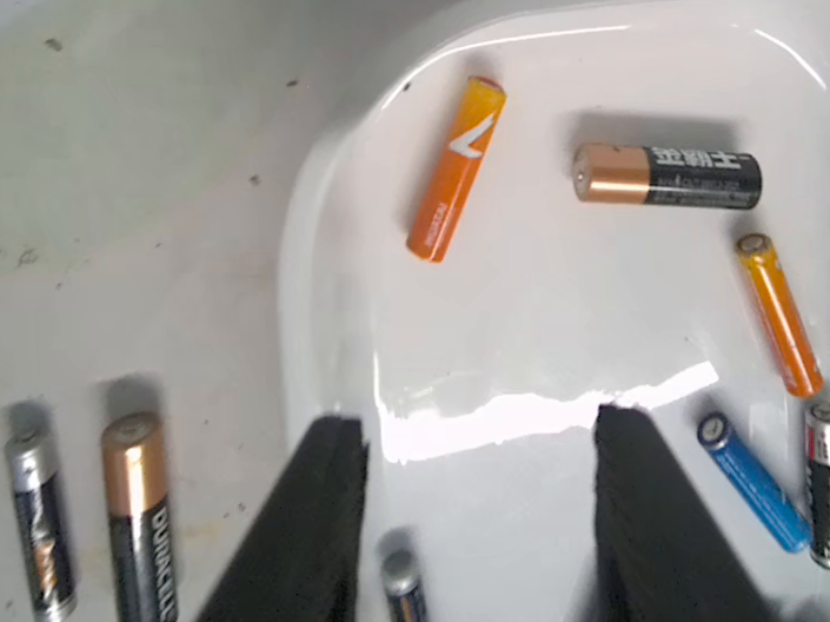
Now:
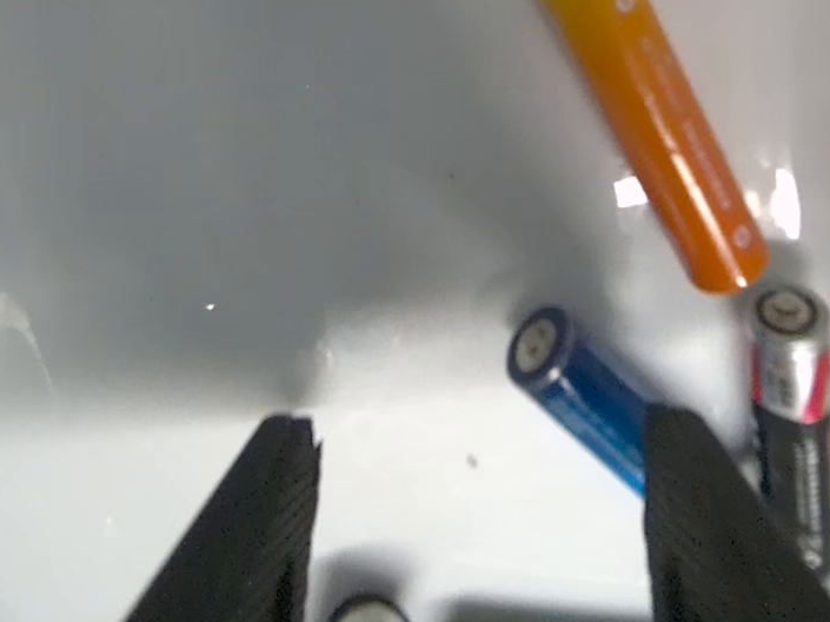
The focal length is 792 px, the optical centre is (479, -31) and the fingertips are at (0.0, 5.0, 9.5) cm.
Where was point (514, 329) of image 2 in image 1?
[705, 420]
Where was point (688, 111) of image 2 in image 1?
[794, 315]
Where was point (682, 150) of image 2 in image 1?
[791, 331]
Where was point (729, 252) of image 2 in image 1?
[806, 377]
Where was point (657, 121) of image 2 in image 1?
[781, 319]
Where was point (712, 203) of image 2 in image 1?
[801, 354]
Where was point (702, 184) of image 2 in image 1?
[797, 346]
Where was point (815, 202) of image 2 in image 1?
out of view
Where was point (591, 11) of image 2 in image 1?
[758, 271]
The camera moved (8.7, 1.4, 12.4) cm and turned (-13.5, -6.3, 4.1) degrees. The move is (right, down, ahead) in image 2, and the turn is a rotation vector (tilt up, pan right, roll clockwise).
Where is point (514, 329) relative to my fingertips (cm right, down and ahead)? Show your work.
Same point in image 1: (705, 420)
Lens distortion: small
Corrected for the turn = (705, 420) rotated by (13.5, 6.3, -4.1) degrees = (800, 192)
Disparity in x = 800 − 514 = 286 px
Pixels from centre = 800 − 479 = 321 px
Depth = (focal length × move right − pixels from centre × move ahead) ÷ disparity = (792 × 8.7 − 321 × 12.4) ÷ 286 = (6890.4 − 3980.4) ÷ 286 = 2910 ÷ 286 = 10.2 cm
Right of the camera ≈ 0.5 cm
Down from the camera ≈ 4.3 cm
Offset = (right, down, depth) − fingertips = (0.5, 4.3, 10.2) − (0.0, 5.0, 9.5) = (0.5, -0.7, 0.7) cm
Between the fingers? maybe
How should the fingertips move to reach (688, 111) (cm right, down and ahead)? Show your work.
Same point in image 1: (794, 315)
Lens distortion: small
Corrected for the turn = (794, 315) rotated by (13.5, 6.3, -4.1) degrees = (891, 96)
Disparity in x = 891 − 688 = 203 px
Pixels from centre = 891 − 479 = 412 px
Depth = (focal length × move right − pixels from centre × move ahead) ÷ disparity = (792 × 8.7 − 412 × 12.4) ÷ 203 = (6890.4 − 5108.8) ÷ 203 = 1781.6 ÷ 203 = 8.8 cm
Right of the camera = (x − centre x) × depth ÷ focal length = (688 − 479) × 8.8 ÷ 792 = 2.3 cm
Down from the camera = (y − centre y) × depth ÷ focal length = (111 − (-31)) × 8.8 ÷ 792 = 1.6 cm
Offset = (right, down, depth) − fingertips = (2.3, 1.6, 8.8) − (0.0, 5.0, 9.5) = (2.3, -3.4, -0.7) cm
Between the fingers? no
